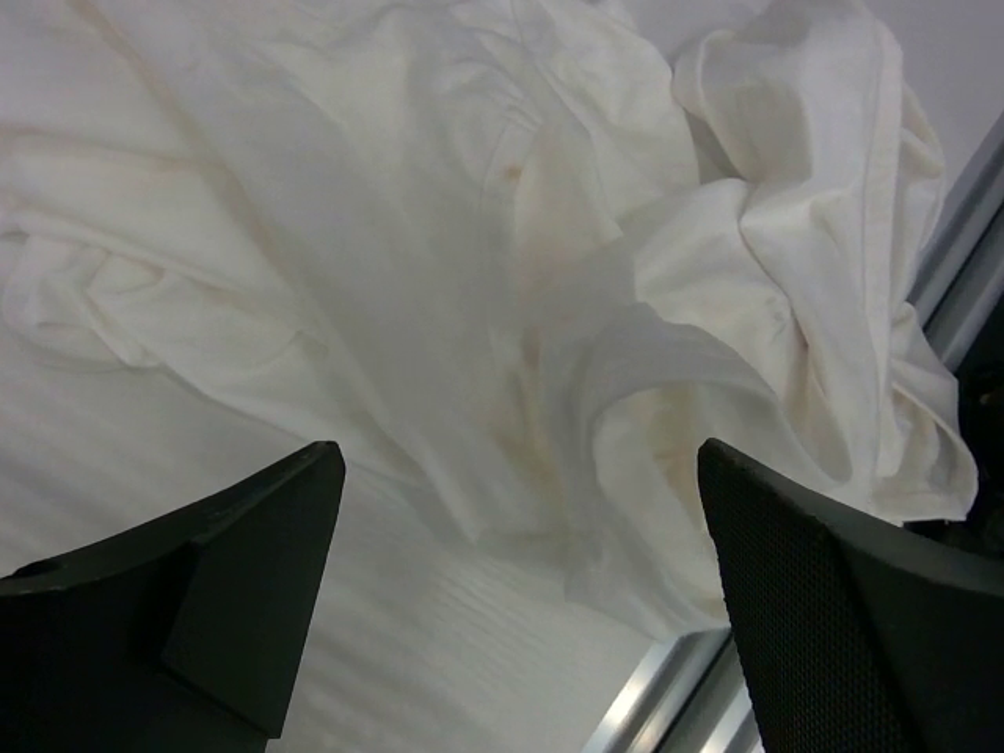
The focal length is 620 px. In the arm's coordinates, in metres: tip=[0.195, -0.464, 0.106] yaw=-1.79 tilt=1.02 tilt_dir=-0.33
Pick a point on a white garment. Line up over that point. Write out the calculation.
White garment: at (451, 239)
Going straight down, the gripper lands at: (491, 457)
Error right in the picture ≈ -0.014 m
Error up in the picture ≈ 0.068 m
Picture right, in the arm's axes = (cos(yaw), sin(yaw)) = (cos(-1.79), sin(-1.79)) = (-0.217, -0.976)
Picture up, in the arm's axes = (-sin(yaw), cos(yaw)) = (0.976, -0.217)
Move = error right × picture right + error up × picture up = -0.014 × (-0.217, -0.976) + 0.068 × (0.976, -0.217) = (0.069, -0.001) m
Goal = tip + move = (0.195, -0.464) + (0.069, -0.001) = (0.264, -0.465) m
Distance to move = √(0.069² + (-0.001)²) = 0.069 m
Lined up already (within 0.02 m)? 0.069 ≥ 0.02, so no
